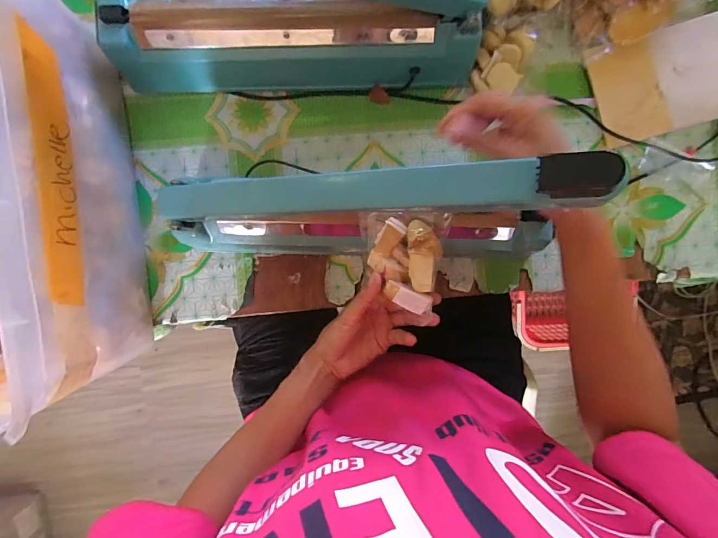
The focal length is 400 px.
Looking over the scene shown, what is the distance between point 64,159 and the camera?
344mm

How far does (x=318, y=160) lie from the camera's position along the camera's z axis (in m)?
0.484

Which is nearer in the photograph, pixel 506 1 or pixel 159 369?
pixel 506 1

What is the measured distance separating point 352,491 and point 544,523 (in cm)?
11.3

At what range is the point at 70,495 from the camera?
1.156m

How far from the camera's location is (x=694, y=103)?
1.526ft

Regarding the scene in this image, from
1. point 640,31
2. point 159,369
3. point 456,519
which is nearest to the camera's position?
point 456,519

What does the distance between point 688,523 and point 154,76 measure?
595 millimetres

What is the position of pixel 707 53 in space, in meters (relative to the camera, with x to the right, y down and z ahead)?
(0.412, -0.254, 0.470)

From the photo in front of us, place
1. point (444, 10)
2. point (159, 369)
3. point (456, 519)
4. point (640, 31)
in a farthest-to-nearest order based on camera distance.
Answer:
point (159, 369)
point (640, 31)
point (444, 10)
point (456, 519)

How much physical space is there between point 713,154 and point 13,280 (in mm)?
685

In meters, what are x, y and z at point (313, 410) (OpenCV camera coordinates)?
(-0.048, 0.150, 0.421)

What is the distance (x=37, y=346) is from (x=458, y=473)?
0.295 metres

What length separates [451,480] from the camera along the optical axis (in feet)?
0.838

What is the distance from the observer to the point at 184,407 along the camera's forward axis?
1146mm

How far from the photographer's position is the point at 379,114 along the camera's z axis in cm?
48.6

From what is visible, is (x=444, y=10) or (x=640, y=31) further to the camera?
(x=640, y=31)

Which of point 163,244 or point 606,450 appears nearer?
point 606,450

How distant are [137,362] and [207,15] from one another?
1.014 meters

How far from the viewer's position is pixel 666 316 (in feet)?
3.575

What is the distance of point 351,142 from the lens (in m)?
0.484

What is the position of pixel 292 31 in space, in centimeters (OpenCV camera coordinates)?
(-6.8, -24.0, 40.3)

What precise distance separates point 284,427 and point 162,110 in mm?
397
